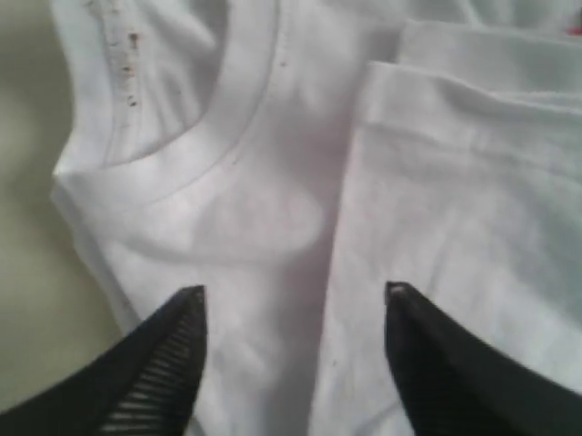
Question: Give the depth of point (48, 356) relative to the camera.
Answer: roughly 17.7 cm

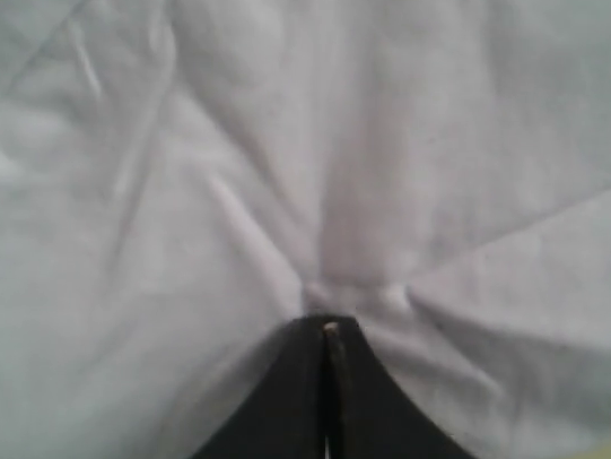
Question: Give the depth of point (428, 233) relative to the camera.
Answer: roughly 12.7 cm

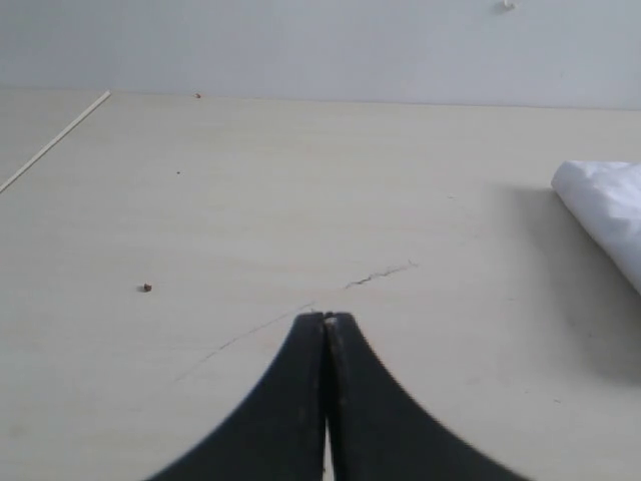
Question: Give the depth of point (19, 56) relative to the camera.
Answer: roughly 65.6 cm

